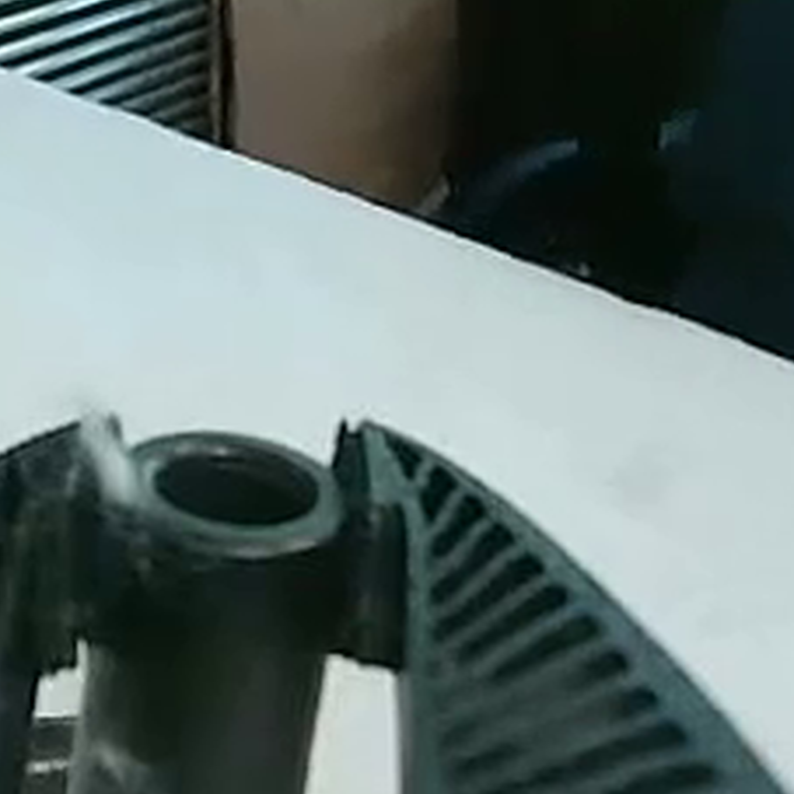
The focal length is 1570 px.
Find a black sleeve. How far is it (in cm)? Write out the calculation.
Pixel: (204, 711)
Opposite edges: (85, 685), (319, 692)
Size in the image = √((319 − 85)² + (692 − 685)²) = 234 px
Physical size ≈ 1.9 cm
Depth = focal length × physical size ÷ size in the image = 1570 × 1.9 ÷ 234 = 12.7 cm
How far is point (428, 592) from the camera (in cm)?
10.9
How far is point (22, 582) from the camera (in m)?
0.112
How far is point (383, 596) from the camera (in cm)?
12.0
